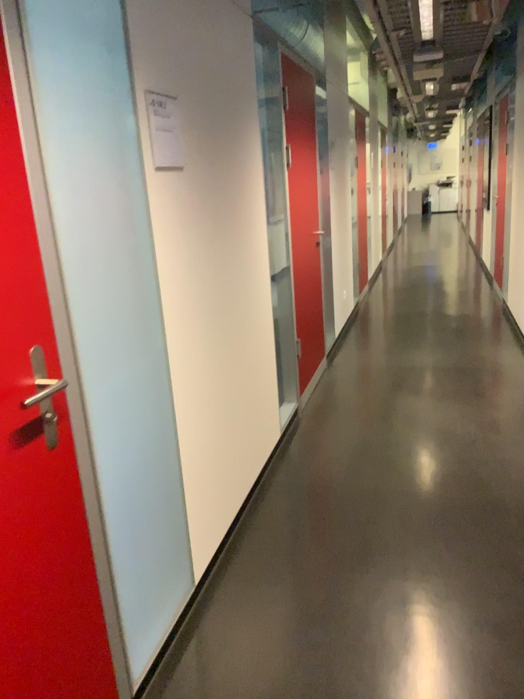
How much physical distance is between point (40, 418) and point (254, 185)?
180 cm

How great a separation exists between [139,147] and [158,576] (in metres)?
1.28

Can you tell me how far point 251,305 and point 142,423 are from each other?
115 centimetres

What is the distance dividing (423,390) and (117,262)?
2860mm

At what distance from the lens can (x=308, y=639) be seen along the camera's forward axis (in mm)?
1876

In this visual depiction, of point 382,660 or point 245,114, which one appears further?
point 245,114

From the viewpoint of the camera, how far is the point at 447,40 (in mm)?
4266

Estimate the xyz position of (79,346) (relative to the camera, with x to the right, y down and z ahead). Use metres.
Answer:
(-0.43, 0.01, 1.37)

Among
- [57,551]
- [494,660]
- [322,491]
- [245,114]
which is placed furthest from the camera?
[322,491]

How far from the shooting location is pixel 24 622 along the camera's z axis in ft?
3.97

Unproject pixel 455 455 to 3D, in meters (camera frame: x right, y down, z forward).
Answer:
(1.00, 0.58, 2.99)

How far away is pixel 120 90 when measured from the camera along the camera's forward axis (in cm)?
159

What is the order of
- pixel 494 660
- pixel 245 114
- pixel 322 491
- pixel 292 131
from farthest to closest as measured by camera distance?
pixel 292 131
pixel 322 491
pixel 245 114
pixel 494 660

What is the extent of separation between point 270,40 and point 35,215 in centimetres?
244

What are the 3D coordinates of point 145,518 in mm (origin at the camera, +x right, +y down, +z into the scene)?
(-339, 516, 1706)

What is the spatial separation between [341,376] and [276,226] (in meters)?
1.41

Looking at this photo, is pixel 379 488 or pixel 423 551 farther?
pixel 379 488

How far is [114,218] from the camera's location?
156 cm

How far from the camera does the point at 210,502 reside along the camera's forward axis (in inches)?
88.3

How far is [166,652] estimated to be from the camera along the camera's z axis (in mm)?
1837

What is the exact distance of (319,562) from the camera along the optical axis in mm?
2242

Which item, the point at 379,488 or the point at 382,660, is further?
the point at 379,488

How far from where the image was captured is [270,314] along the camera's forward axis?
10.3 feet
